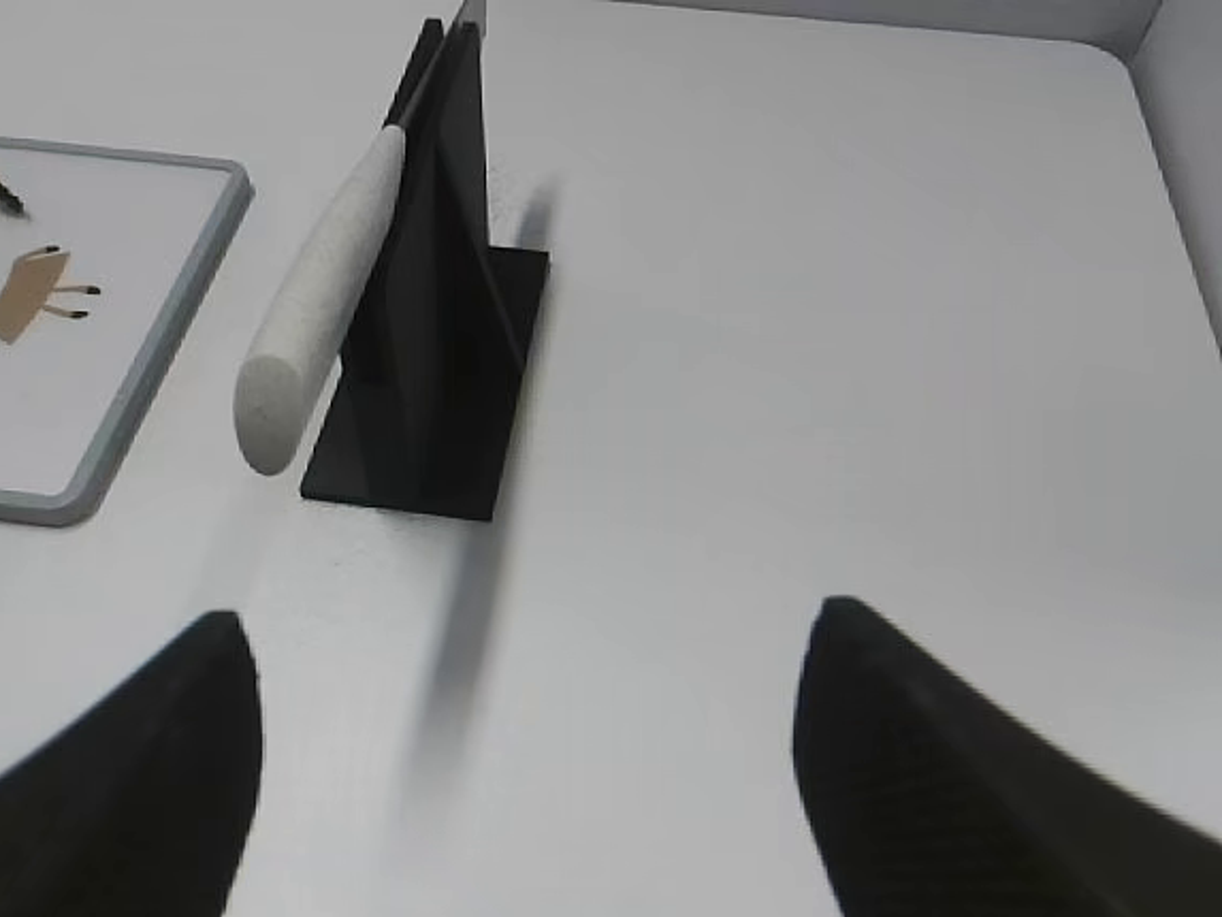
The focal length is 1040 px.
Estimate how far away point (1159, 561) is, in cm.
41.9
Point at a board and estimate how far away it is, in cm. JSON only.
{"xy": [15, 335], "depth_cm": 47.3}
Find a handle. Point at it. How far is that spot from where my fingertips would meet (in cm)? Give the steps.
Where the fingertips would meet: pixel (534, 691), depth ≈ 12.1 cm
Handle: pixel (291, 357), depth ≈ 27.4 cm
Forward = object depth − fingertip depth = 27.4 − 12.1 = 15.3 cm
Right of the fingertips ≈ -6.5 cm
Down from the fingertips ≈ -5.6 cm
Distance = √(forward² + right² + down²) = √(15.3² + (-6.5)² + (-5.6)²) = 17.5 cm
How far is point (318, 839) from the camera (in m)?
0.348
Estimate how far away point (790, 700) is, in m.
0.381
